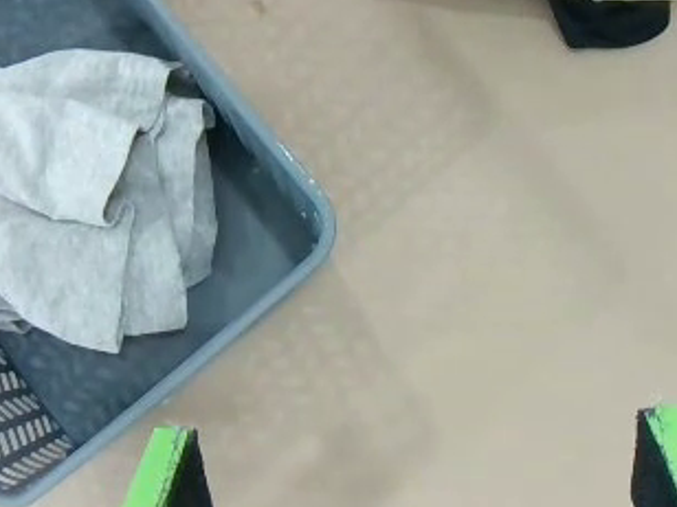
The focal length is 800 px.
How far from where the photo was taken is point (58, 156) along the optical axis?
0.41 meters

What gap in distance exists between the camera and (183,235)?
0.44 m

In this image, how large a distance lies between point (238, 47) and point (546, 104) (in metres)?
0.20

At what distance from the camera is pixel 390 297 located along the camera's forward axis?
1.568 ft

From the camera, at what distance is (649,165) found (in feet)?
1.57

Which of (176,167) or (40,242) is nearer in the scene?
(40,242)

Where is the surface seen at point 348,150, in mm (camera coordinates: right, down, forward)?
(6, -63, 485)

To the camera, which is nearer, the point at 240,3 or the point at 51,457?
the point at 51,457

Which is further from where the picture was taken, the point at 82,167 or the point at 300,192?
the point at 82,167

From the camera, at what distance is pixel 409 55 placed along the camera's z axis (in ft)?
1.60

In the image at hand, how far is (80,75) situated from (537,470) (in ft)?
1.17

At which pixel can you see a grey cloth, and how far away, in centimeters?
[67,192], 40.6 centimeters

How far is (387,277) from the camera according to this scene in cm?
47.9

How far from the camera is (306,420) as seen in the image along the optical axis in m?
0.47

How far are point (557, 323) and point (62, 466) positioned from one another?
296mm

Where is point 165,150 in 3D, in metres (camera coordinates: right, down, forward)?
(-0.095, -0.056, 0.429)

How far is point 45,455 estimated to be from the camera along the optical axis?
431mm

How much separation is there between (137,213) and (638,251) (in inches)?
11.90
